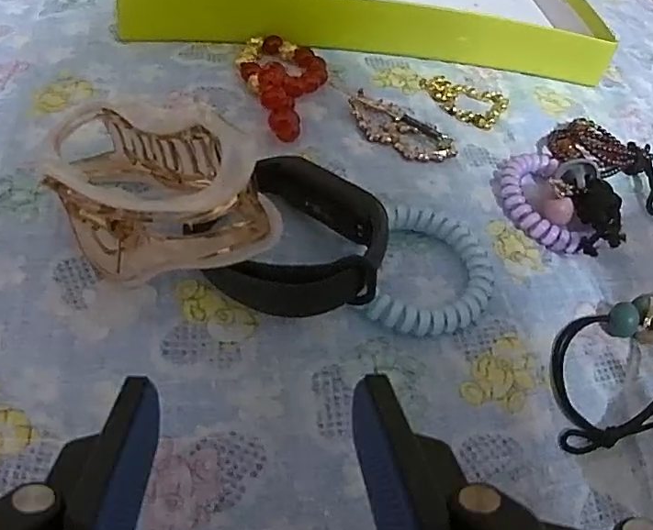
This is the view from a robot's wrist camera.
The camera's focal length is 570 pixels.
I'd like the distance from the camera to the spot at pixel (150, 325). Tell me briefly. It's about 16.8 cm away.
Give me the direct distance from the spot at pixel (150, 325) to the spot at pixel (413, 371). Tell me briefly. I get 8.3 cm.
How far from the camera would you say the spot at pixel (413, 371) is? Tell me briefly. Depth: 17.4 cm.
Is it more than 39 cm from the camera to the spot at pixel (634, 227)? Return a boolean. False
